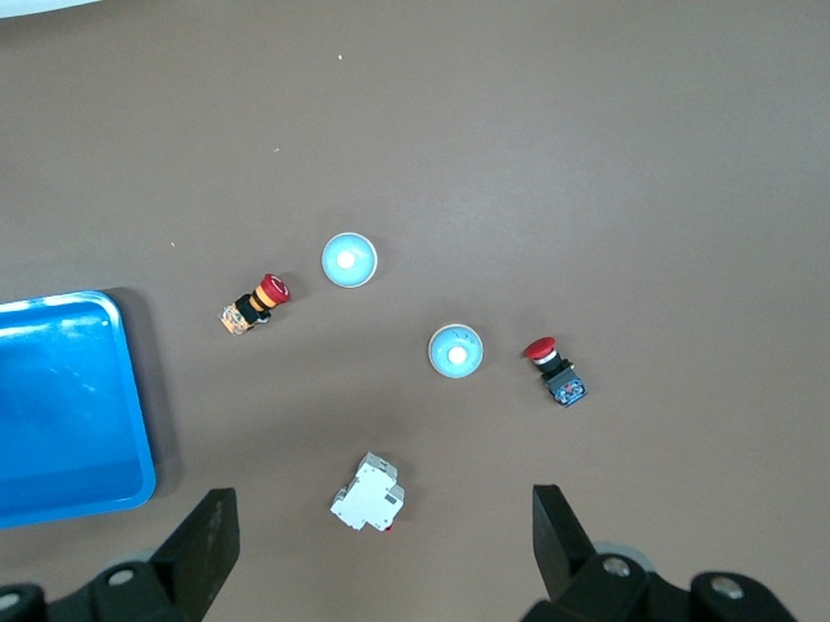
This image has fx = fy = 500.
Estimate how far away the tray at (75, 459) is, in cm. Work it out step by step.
True size: about 26.2 cm
Opposite edges: (46, 296), (79, 514)
Apparent size = sqrt((79 - 46)^2 + (514 - 296)^2) = 220 px
Distance from the camera = focal length * true size / apparent size = 500 * 26.2 / 220 = 59.5 cm
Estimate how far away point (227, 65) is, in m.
0.570
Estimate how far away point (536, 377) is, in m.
0.601
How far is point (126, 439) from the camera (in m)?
0.612
